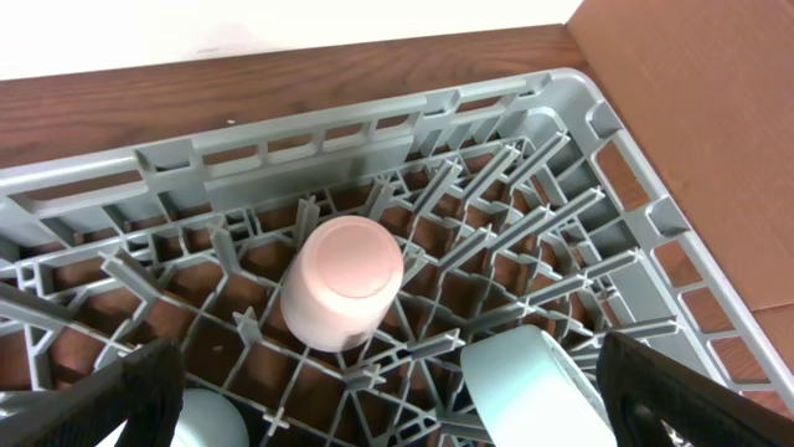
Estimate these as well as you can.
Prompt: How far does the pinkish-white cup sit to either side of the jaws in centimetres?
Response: I need to move sideways to line up with the pinkish-white cup, and the move is 2.7 cm to the left.

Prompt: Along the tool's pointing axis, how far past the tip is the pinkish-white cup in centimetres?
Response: Only counting the approach direction, the pinkish-white cup is forward of the fingertip plane by 11.0 cm.

